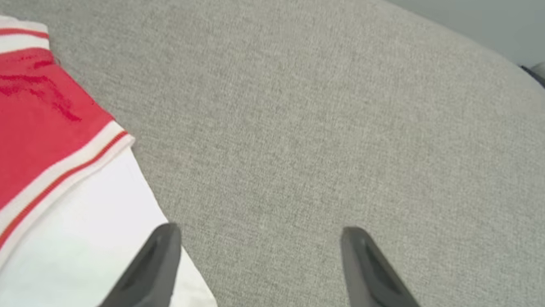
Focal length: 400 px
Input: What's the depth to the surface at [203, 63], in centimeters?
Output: Approximately 25 cm.
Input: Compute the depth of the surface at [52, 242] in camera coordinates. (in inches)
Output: Approximately 7 in.
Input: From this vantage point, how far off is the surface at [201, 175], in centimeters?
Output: Approximately 22 cm.
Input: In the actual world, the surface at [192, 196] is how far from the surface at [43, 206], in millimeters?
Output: Approximately 72 mm.
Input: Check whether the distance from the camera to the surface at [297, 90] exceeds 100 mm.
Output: Yep.
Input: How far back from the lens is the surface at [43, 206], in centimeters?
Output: Approximately 18 cm.
